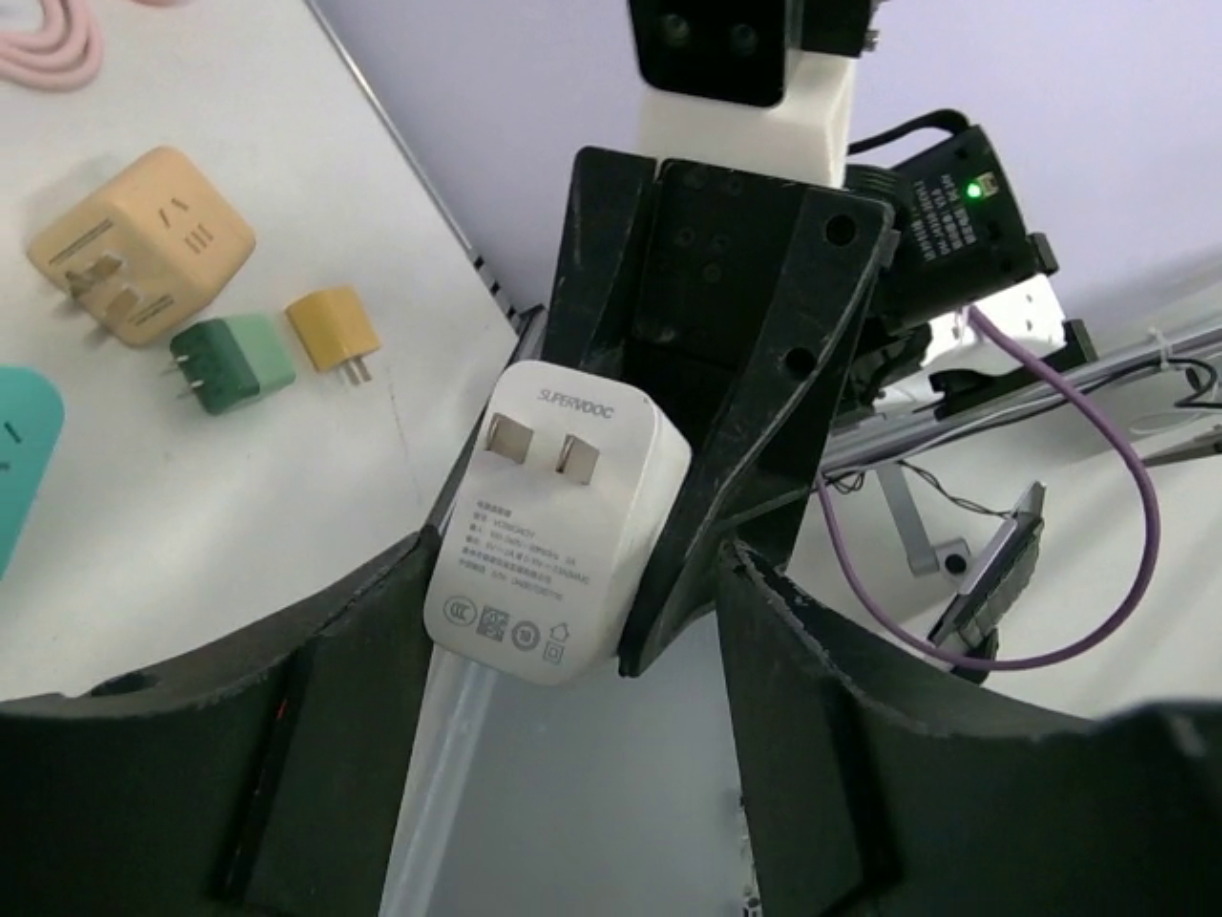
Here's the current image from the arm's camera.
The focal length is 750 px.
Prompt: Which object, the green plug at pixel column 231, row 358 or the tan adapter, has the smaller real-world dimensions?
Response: green plug

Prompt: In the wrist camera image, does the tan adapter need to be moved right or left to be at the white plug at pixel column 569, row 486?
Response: right

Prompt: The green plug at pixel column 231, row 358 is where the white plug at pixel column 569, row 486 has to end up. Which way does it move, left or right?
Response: left

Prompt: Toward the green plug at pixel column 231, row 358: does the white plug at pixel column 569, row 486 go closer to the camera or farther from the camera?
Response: farther

